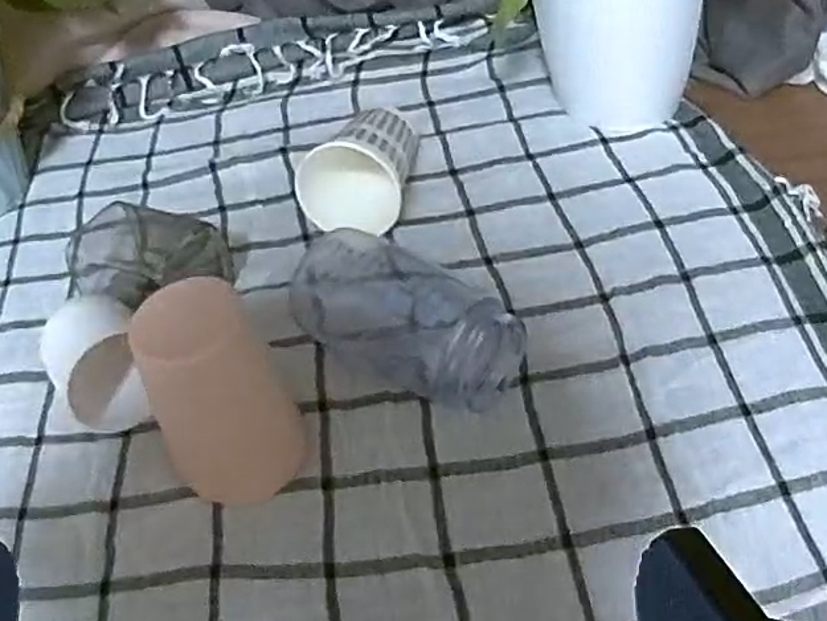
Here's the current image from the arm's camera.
(1) Is the claim 'the pink cup located at (229, 419) is not on the left side of the photo' correct?
Solution: no
(2) Suppose a robot must pull the pink cup located at (229, 419), not push it, so it ends up further off-centre in the image. Which side of the pink cup located at (229, 419) should the gripper hold, right or left?
Solution: left
